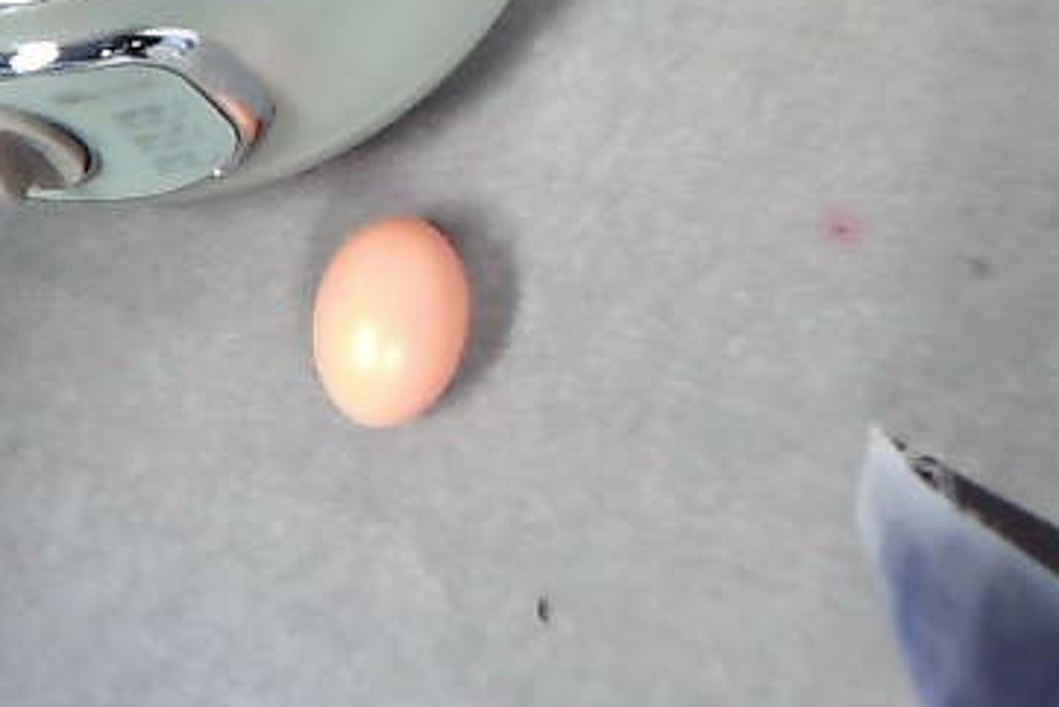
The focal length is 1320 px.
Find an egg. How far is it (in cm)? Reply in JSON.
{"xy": [391, 321], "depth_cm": 35.1}
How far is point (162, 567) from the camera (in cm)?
38.0
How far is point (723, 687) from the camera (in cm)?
33.5
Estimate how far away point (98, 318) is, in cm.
41.3
